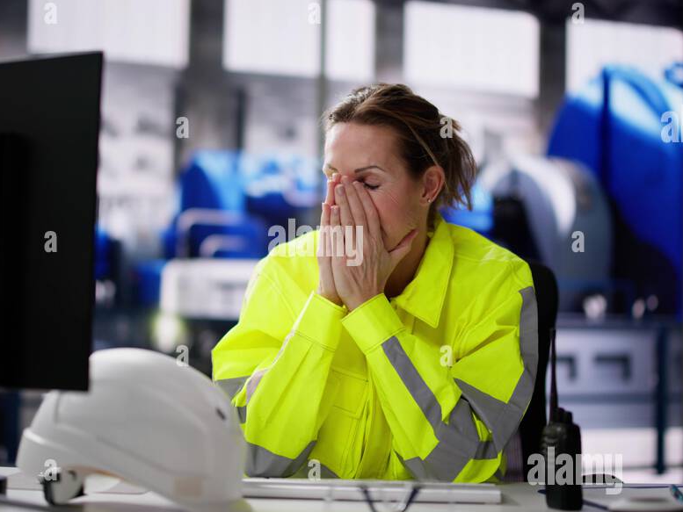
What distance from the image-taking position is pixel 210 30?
13.3ft

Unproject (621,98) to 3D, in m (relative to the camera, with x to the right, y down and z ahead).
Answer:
(1.22, -0.69, 4.13)

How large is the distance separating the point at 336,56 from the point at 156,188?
99 centimetres

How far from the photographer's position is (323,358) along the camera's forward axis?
1.74m

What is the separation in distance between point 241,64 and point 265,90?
0.53ft

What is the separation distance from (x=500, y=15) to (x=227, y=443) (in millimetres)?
3347

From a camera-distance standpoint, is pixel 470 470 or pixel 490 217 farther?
pixel 490 217

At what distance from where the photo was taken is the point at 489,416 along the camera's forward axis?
1713 mm

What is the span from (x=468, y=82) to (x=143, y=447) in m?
3.21

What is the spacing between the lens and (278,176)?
13.6 ft

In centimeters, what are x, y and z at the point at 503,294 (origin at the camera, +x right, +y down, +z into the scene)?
(33, 8, 188)

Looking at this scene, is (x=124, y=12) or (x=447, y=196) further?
(x=124, y=12)

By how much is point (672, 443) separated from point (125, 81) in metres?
2.85

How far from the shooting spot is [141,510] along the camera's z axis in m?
1.24

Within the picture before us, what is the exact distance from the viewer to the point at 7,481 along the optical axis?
1390mm

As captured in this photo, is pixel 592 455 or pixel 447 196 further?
pixel 592 455

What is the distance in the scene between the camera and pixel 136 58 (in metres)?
4.03

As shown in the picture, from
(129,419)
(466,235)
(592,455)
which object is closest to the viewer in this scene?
(129,419)

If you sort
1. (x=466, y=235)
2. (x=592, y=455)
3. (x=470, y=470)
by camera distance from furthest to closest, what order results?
1. (x=592, y=455)
2. (x=466, y=235)
3. (x=470, y=470)

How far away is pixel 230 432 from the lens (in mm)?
1197

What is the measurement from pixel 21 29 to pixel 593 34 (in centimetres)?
245

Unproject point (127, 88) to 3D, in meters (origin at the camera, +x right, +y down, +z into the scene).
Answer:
(-0.94, -0.74, 4.08)

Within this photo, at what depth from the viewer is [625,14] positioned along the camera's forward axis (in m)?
4.17
